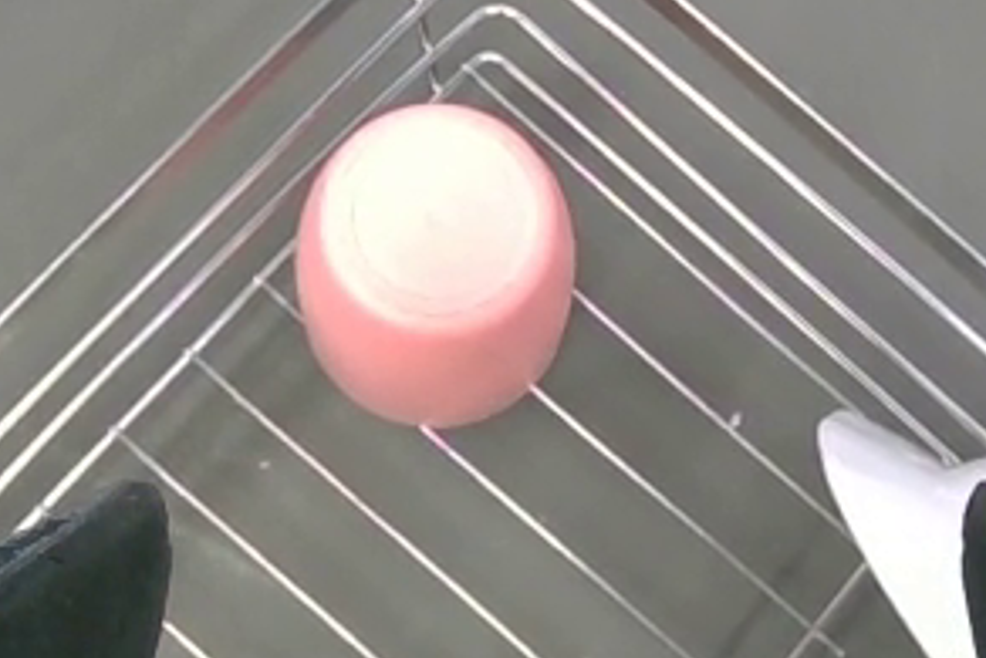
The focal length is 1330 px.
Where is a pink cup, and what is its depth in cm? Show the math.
Position in the image: (437, 237)
Edges: (298, 266), (572, 266)
Apparent span = 572 - 298 = 274 px
True span ≈ 6.1 cm
Distance = focal length × true span / apparent span = 1330 × 6.1 / 274 = 29.6 cm
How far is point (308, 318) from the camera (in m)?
0.32
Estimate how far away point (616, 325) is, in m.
0.43
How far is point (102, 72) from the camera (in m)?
0.42
